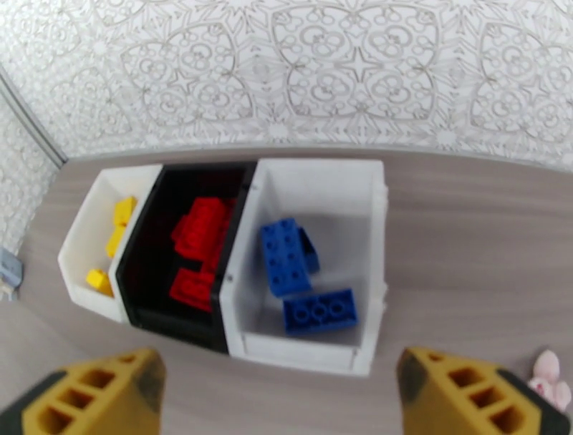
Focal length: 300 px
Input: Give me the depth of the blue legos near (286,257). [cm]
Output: 24.5 centimetres
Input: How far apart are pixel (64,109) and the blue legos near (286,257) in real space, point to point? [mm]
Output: 573 millimetres
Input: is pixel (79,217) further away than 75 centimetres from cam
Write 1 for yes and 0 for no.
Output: 0
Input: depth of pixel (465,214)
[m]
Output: 0.295 metres
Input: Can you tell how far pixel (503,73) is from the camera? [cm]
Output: 24.4 centimetres
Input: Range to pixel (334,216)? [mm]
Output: 327 millimetres
